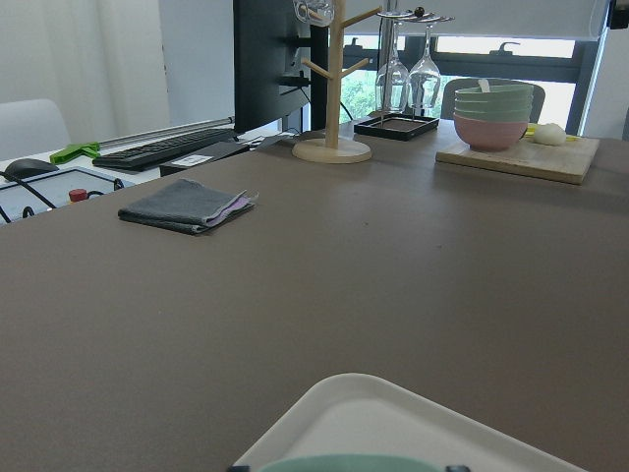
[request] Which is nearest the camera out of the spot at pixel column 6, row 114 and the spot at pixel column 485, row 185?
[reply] The spot at pixel column 485, row 185
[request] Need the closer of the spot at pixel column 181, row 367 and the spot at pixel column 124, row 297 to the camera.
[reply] The spot at pixel column 181, row 367
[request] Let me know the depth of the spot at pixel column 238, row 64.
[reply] 81.1 cm
